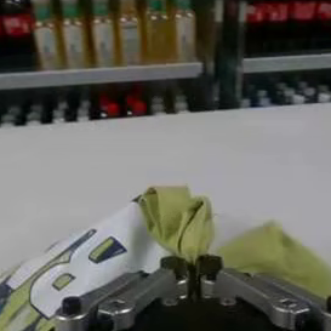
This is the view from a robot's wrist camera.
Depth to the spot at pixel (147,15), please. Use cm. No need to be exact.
103 centimetres
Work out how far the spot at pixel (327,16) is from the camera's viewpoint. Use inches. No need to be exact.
42 inches
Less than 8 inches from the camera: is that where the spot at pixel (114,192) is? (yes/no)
No
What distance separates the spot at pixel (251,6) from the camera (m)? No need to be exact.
1.04 metres
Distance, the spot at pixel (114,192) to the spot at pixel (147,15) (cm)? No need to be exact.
73 centimetres
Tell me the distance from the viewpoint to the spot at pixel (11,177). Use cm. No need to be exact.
46 centimetres
